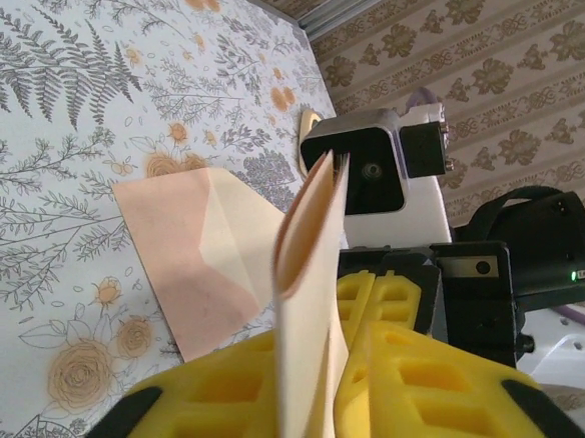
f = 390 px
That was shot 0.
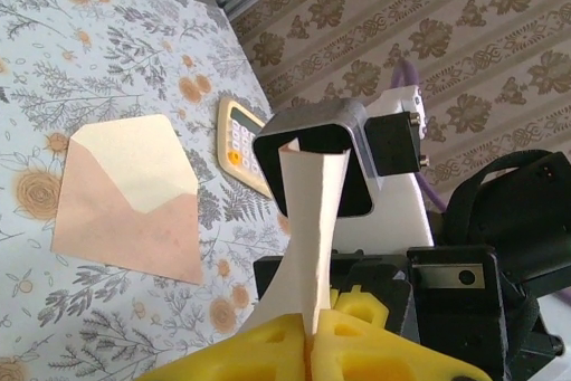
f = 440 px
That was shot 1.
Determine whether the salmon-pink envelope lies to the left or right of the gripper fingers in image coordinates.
left
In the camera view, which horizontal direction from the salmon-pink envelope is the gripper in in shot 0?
right
